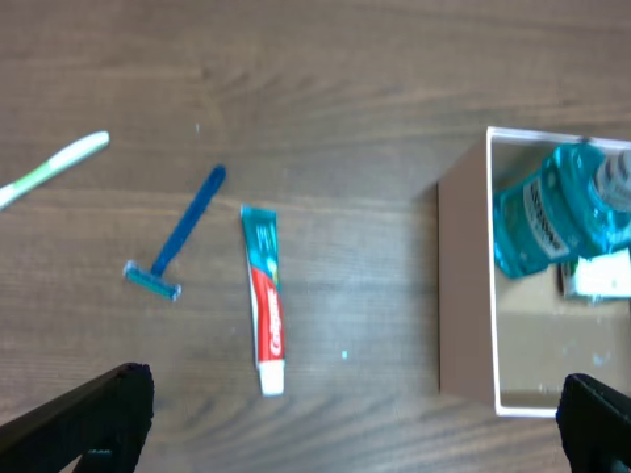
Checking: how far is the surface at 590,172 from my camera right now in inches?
Approximately 9.5 in
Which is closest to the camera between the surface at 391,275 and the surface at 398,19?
The surface at 391,275
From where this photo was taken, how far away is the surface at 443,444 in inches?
Approximately 13.0 in
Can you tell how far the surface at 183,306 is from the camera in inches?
Approximately 13.6 in
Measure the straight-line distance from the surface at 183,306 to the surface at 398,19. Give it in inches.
Approximately 13.4 in
